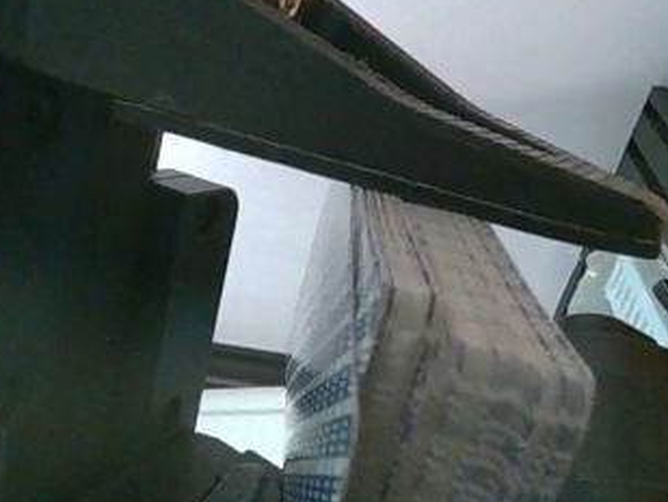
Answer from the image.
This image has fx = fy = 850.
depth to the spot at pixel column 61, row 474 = 13.8 cm
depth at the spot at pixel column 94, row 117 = 11.7 cm
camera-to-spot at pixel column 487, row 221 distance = 9.4 cm
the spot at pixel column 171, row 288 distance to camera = 14.8 cm
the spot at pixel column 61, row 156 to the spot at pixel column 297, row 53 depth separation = 2.2 cm
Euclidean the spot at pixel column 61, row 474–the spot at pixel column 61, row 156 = 5.5 cm
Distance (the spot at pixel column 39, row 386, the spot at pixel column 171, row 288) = 3.0 cm
